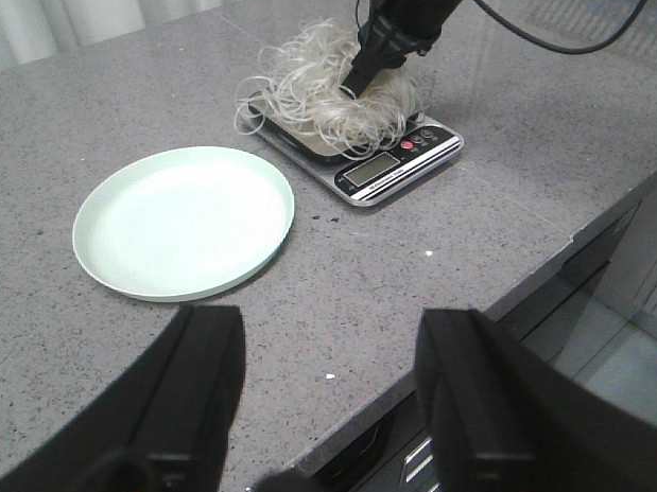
<question>Please estimate how far the surface at (271, 437) lies from the surface at (61, 134).</question>
<answer>42.4 centimeters</answer>
<question>Distance between the surface at (552, 112) and the surface at (68, 404) please</question>
<answer>54.0 centimeters</answer>
<question>Camera-to-surface at (68, 404) range?</question>
<answer>35.2 centimeters</answer>
<question>The surface at (231, 46): less than 30 centimeters from camera?</question>
<answer>No</answer>
<question>What's the depth of the surface at (253, 66) in this frame?</question>
<answer>66.9 centimeters</answer>
<question>Check which of the surface at (552, 112) and the surface at (601, 464) is farther from the camera.</question>
<answer>The surface at (552, 112)</answer>
<question>What is the Euclidean distance between the surface at (253, 66) and the surface at (601, 464)?</question>
<answer>67.1 centimeters</answer>
